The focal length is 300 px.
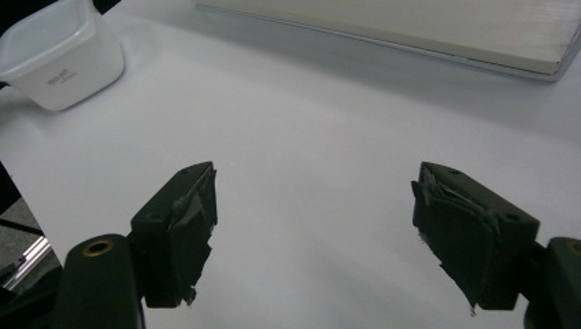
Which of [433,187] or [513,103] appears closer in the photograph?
[433,187]

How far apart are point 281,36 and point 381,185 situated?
19.6 centimetres

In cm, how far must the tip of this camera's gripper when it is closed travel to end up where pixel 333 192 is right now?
8.9

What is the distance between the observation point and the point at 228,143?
24.8 cm

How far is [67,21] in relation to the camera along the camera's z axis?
321mm

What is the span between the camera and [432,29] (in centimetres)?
23.0

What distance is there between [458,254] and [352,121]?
0.515 feet

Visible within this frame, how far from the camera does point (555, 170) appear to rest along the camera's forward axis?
0.548 ft

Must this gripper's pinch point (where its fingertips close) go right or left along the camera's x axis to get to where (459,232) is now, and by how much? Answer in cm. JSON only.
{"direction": "right", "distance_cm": 3.5}

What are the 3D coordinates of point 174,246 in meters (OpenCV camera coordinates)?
(-0.027, 0.019, 0.069)

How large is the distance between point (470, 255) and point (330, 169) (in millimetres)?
138

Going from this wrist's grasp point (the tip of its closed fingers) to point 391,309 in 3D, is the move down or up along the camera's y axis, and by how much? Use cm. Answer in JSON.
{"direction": "down", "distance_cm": 6.9}

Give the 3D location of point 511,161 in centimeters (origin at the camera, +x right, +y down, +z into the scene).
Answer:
(13.2, -0.2, 17.6)

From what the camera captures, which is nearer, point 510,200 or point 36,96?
point 510,200

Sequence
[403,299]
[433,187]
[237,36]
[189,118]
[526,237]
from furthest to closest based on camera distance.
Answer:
[237,36], [189,118], [403,299], [433,187], [526,237]

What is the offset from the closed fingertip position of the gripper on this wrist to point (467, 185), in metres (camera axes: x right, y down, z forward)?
(0.040, -0.001, -0.031)

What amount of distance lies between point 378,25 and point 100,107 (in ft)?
0.984

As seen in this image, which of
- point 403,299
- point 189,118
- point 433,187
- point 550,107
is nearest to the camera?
point 433,187

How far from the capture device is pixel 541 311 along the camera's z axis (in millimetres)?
62

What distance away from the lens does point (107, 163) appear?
275 millimetres

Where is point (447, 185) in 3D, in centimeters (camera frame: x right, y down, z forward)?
(4.4, 0.6, 8.3)

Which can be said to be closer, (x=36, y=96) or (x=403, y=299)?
(x=403, y=299)

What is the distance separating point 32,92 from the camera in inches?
12.16

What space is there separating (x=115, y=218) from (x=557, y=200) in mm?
295

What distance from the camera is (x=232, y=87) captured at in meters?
0.285

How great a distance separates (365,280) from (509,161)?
11.2 centimetres

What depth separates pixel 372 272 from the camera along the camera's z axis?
16.7cm
